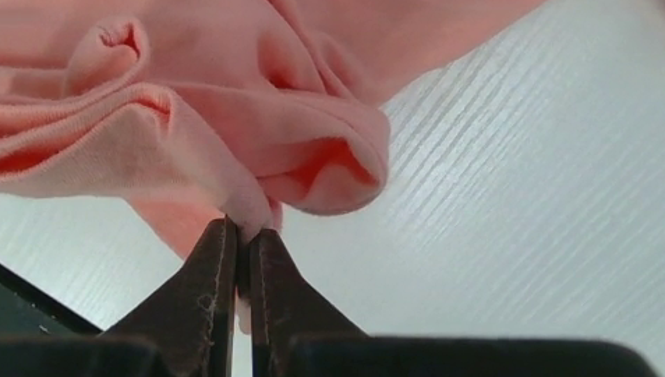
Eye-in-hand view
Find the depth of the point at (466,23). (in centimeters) The camera is 20.4 centimeters from the point at (466,23).
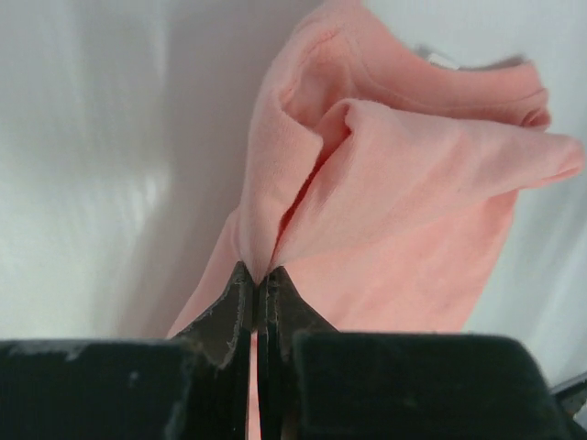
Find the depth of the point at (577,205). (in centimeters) The camera is 35.1 centimeters from the point at (577,205).
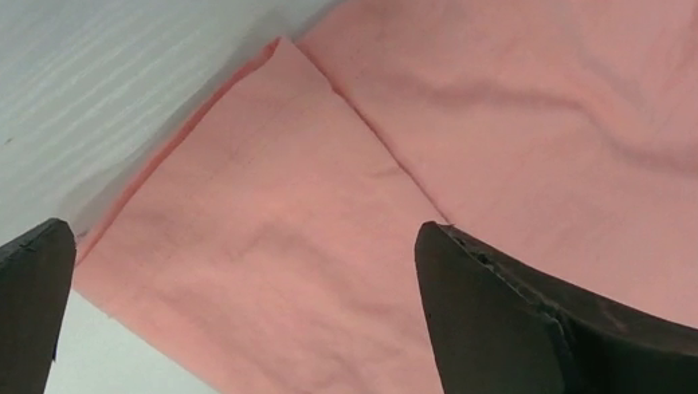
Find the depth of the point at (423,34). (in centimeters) The camera is 20.8 centimeters from the point at (423,34).
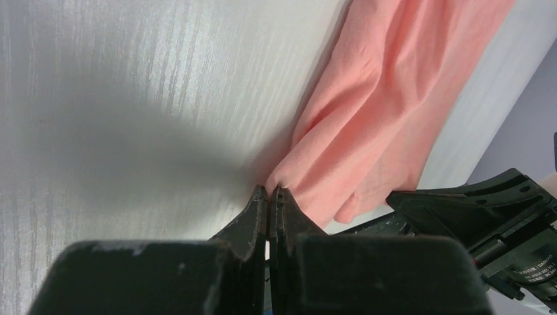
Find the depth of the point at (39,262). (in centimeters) The camera is 9.6 centimeters from the point at (39,262).
